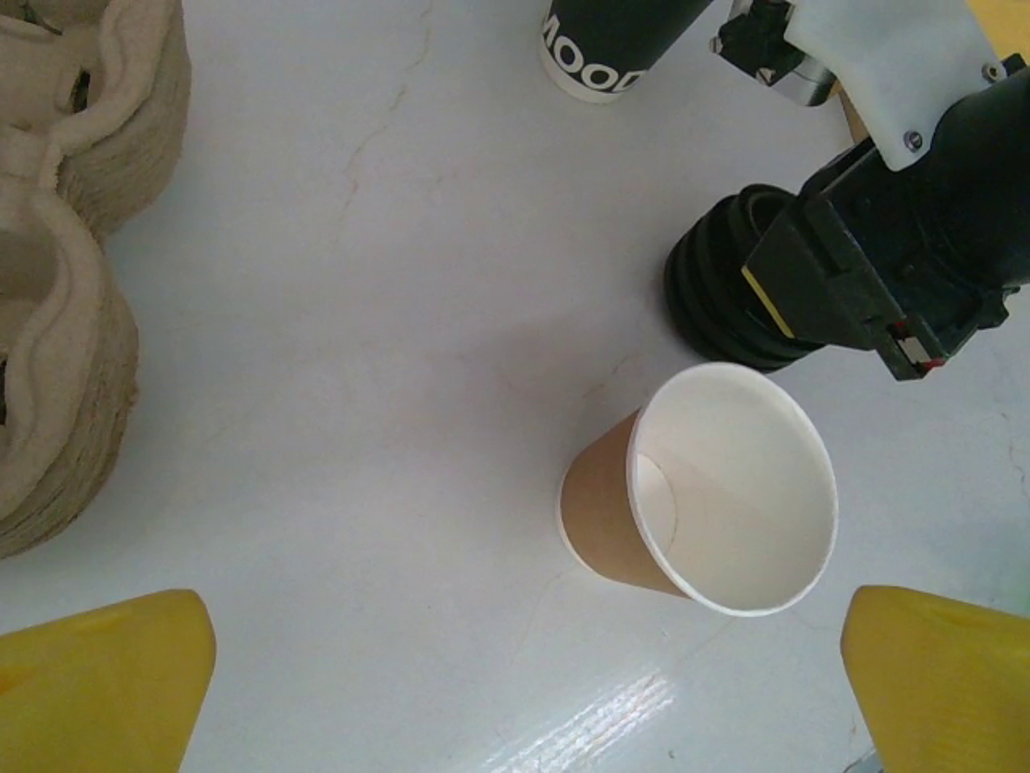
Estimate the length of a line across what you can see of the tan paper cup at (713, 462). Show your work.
True size ≈ 8.4 cm
Endpoints: (674, 593), (742, 368)
Apparent size = √((742 − 674)² + (593 − 368)²) = 235 px
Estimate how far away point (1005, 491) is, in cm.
40.1
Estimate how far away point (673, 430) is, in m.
0.284
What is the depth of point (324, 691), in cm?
23.7
